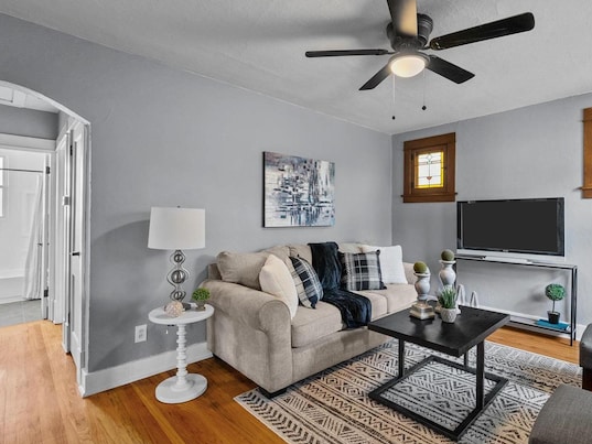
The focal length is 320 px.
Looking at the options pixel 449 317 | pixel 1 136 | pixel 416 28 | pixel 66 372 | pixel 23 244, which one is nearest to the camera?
pixel 416 28

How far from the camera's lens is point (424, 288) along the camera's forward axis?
2.52 meters

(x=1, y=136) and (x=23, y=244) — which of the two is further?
(x=23, y=244)

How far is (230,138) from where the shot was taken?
3142 mm

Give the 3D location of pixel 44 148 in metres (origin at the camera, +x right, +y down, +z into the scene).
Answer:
(-2.89, -0.86, 3.80)

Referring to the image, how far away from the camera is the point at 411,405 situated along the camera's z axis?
2.13 metres

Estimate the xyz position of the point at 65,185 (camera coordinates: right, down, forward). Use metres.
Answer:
(-2.22, -0.35, 3.18)

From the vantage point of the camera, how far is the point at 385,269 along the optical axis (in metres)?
3.50

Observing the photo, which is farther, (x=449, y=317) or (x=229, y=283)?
(x=229, y=283)

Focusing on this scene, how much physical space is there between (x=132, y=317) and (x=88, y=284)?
1.36 feet

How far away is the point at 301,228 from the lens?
3.79 meters

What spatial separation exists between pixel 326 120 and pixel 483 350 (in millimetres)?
3038

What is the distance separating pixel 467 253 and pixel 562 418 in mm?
2988

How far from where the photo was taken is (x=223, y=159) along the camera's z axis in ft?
10.1

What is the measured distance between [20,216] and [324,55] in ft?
18.6

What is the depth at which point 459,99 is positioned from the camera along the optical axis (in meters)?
3.41

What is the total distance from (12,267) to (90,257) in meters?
4.02

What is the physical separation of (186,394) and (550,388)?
266 cm

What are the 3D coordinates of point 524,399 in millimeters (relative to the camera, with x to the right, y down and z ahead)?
(1598, 1239, 2186)

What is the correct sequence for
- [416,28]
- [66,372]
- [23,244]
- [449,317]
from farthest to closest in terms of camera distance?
[23,244] → [66,372] → [449,317] → [416,28]

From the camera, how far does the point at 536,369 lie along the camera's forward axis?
2622 mm

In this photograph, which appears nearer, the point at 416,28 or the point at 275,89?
the point at 416,28

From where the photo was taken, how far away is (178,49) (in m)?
2.47
